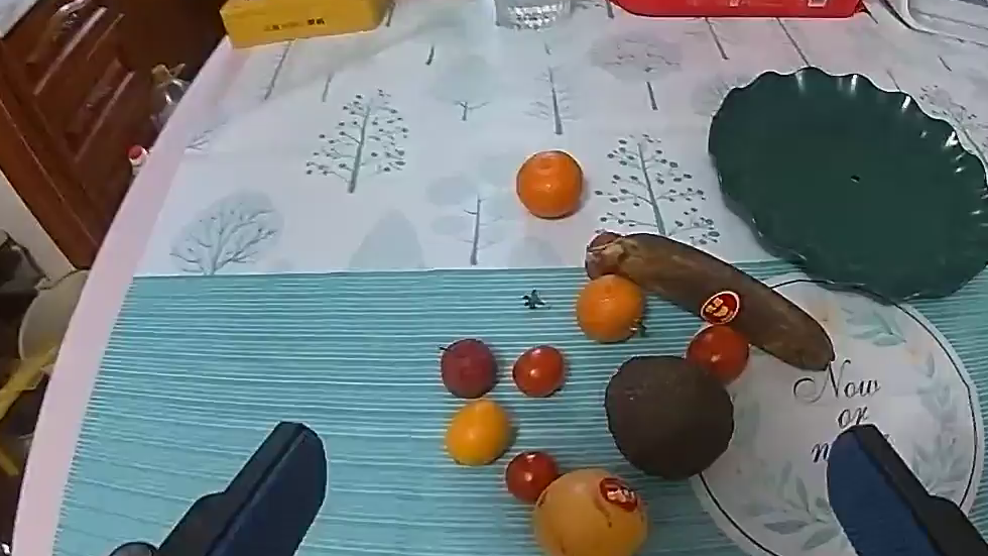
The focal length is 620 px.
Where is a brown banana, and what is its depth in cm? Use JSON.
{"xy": [664, 267], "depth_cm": 35.1}
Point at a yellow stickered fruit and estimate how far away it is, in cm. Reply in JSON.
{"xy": [592, 527], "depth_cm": 25.1}
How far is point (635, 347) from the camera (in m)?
0.37
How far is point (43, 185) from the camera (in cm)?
93.3
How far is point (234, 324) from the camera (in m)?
0.37
